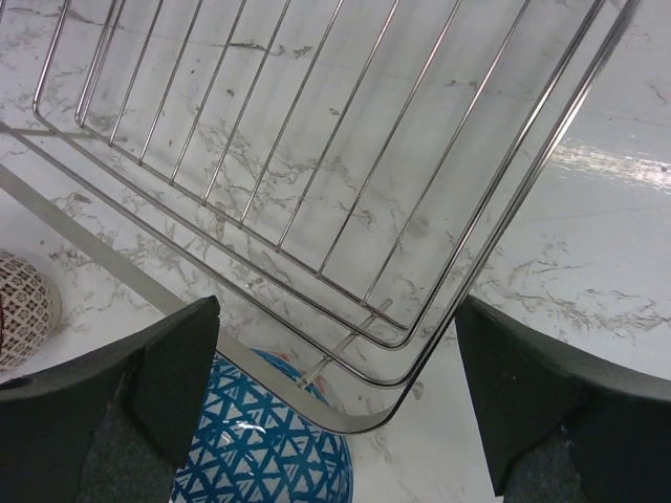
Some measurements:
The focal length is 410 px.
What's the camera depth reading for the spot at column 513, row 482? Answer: 100 mm
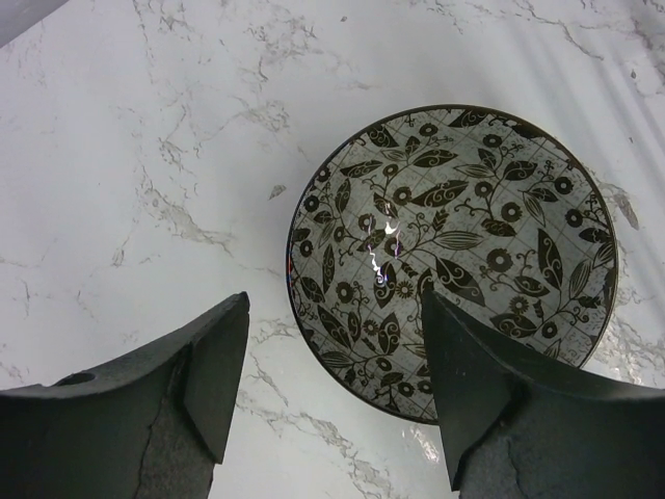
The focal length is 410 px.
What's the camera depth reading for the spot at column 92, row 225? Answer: 257 mm
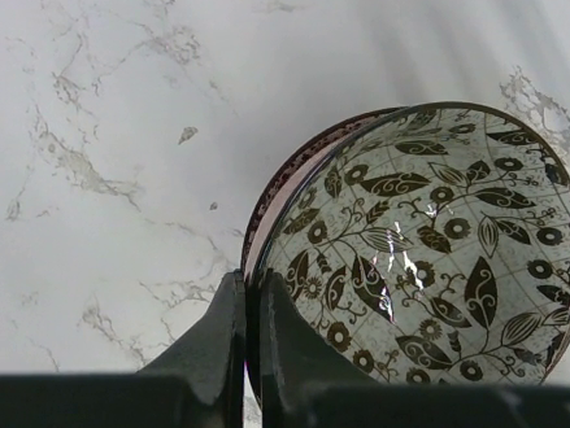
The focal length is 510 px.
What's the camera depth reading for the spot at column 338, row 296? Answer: 182 mm
